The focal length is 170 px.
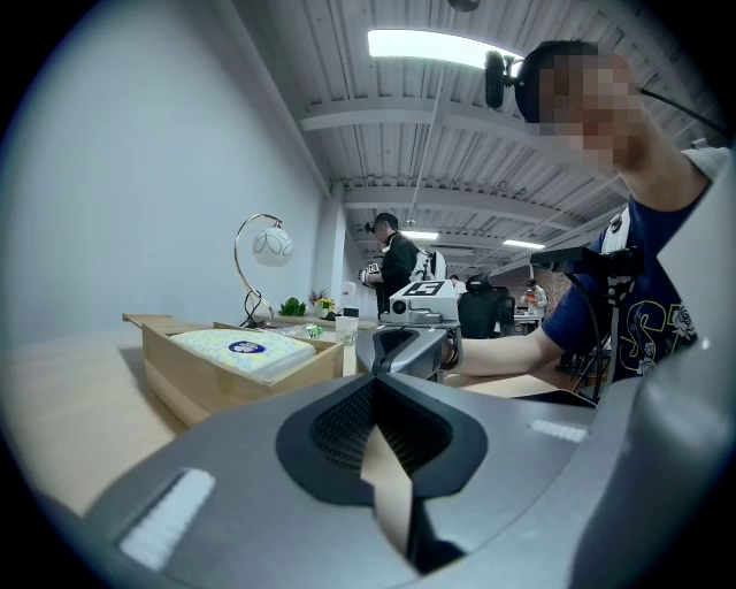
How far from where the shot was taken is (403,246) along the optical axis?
54.26 inches

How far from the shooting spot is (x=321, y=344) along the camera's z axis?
254 millimetres

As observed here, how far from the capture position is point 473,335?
111.0 cm

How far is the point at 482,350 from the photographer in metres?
0.269

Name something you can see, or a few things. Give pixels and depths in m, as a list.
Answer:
- tissue pack [244,346]: 0.165 m

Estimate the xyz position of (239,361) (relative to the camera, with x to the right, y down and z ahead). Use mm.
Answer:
(-124, 66, 136)

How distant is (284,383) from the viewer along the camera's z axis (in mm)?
131

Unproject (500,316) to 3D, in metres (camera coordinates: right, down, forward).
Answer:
(0.983, 0.187, 1.120)

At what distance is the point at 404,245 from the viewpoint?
1384 mm

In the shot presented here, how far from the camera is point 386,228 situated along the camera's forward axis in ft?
5.085

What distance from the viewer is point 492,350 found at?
10.70 inches
